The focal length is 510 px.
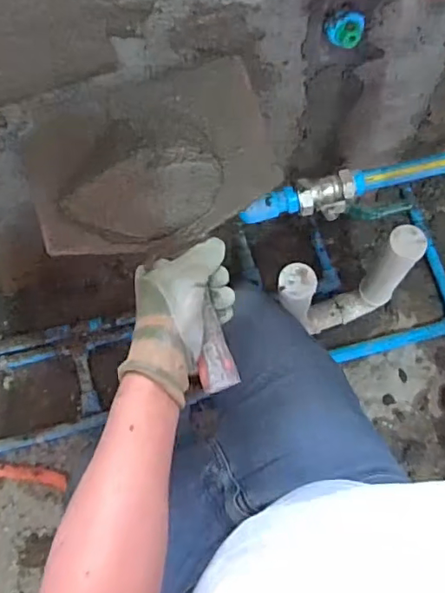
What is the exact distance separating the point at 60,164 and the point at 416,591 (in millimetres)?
458

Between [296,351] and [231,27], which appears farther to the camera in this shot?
[296,351]

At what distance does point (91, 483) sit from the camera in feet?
1.347

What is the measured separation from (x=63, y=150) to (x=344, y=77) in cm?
36.7

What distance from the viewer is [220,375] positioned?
0.478 metres

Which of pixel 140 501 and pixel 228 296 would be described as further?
pixel 228 296

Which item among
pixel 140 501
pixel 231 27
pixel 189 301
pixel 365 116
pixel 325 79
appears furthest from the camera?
pixel 365 116

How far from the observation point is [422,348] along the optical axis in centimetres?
93.6

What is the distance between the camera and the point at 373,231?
1.002 metres

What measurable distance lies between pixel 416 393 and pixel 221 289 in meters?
0.591

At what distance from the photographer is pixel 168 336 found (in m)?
0.446

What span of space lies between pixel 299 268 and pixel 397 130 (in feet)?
1.059

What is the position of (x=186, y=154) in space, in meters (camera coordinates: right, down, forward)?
(-0.036, -0.142, 0.499)

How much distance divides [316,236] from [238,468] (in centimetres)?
50.5

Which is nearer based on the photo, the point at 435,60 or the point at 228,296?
the point at 228,296

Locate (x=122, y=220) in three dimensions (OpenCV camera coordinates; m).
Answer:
(-0.098, -0.076, 0.509)

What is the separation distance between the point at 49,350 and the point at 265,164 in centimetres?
60.2

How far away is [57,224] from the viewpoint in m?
0.513

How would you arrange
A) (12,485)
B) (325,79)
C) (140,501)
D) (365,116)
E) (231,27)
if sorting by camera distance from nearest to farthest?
(140,501) < (231,27) < (325,79) < (365,116) < (12,485)

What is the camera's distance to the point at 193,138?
20.27 inches

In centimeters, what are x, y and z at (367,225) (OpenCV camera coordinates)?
(29.6, -14.6, 100.7)

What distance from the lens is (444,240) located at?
0.992 m

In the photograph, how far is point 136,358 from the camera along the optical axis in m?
0.441
